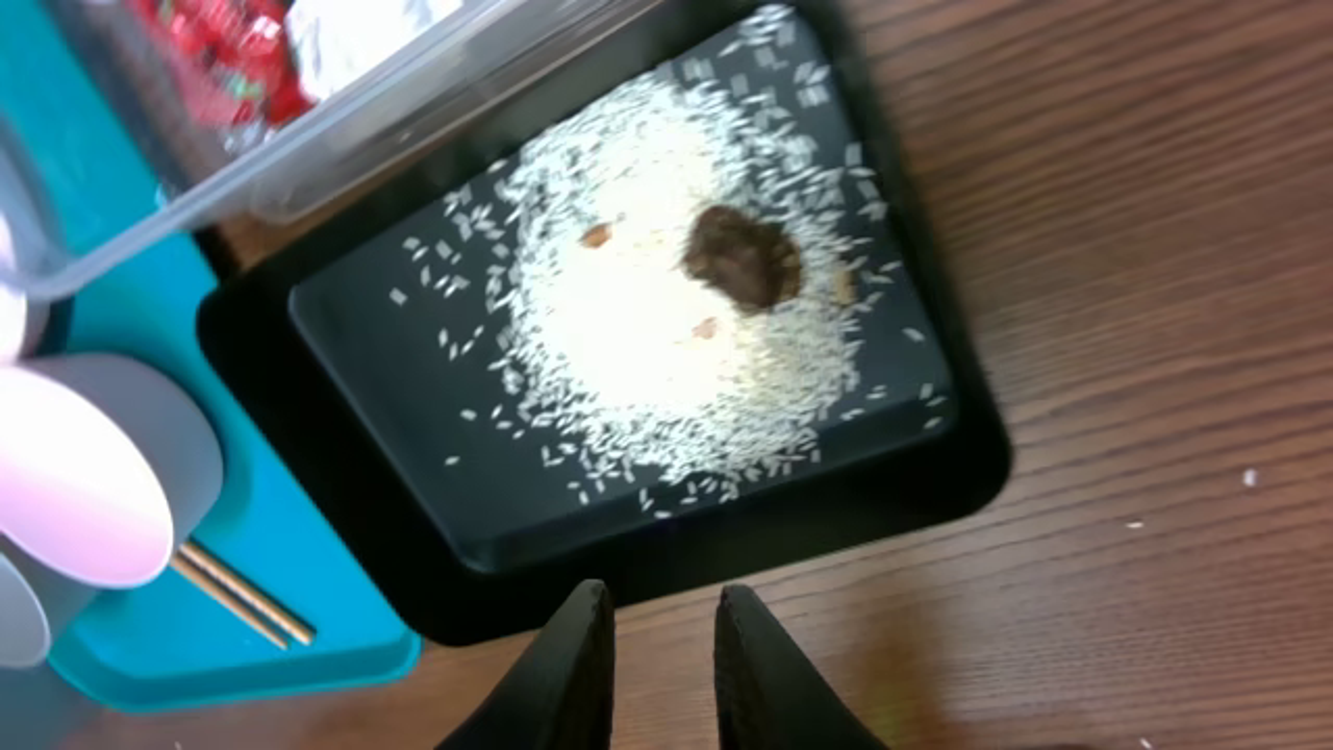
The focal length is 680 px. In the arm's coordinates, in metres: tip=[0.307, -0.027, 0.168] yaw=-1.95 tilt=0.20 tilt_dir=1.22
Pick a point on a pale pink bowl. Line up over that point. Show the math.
Pale pink bowl: at (128, 423)
Going straight down, the gripper lands at: (751, 291)
Offset right in the image ≈ -0.264 m
Offset up in the image ≈ -0.072 m
Image right, in the arm's axes = (cos(yaw), sin(yaw)) = (cos(-1.95), sin(-1.95)) = (-0.370, -0.929)
Image up, in the arm's axes = (-sin(yaw), cos(yaw)) = (0.929, -0.370)
Move = offset right × image right + offset up × image up = -0.264 × (-0.370, -0.929) + (-0.072) × (0.929, -0.370) = (0.031, 0.272) m
Target = tip + move = (0.307, -0.027) + (0.031, 0.272) = (0.338, 0.245) m
Length of the move = √(0.031² + 0.272²) = 0.274 m
Already lined up (within 0.02 m)? 0.274 ≥ 0.02, so no
